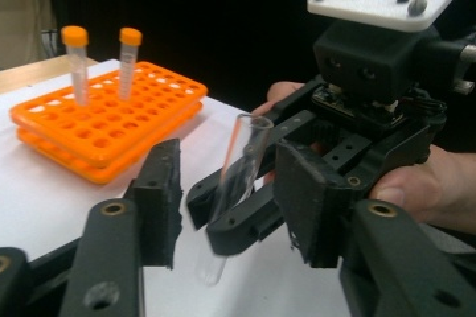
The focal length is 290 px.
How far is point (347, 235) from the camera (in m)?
0.071
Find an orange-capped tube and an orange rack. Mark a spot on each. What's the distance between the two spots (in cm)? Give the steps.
Orange-capped tube: at (130, 36), depth: about 30.1 cm
Orange rack: at (95, 136), depth: about 28.2 cm
Difference across the image: about 11.1 cm
Depth difference = 30.1 - 28.2 = 1.9 cm
Straight-line distance = sqrt(difference across the image^2 + depth difference^2) = sqrt(11.1^2 + 1.9^2) = 11.3 cm
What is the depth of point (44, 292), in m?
0.062
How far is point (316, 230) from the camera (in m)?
0.075
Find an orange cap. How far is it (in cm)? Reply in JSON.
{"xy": [74, 33], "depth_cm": 26.7}
